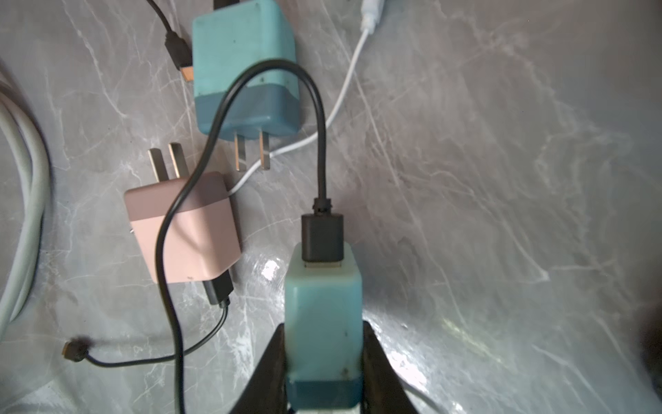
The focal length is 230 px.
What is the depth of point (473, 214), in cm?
9.9
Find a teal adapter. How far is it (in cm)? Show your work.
Pixel: (322, 286)
Endpoints: (284, 327), (362, 326)
Apparent size = √((362 - 284)² + (327 - 326)²) = 78 px
Real size ≈ 2.6 cm
Depth = focal length · real size / apparent size = 230 · 2.6 / 78 = 7.7 cm
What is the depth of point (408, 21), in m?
0.10
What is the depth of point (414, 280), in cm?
10.7
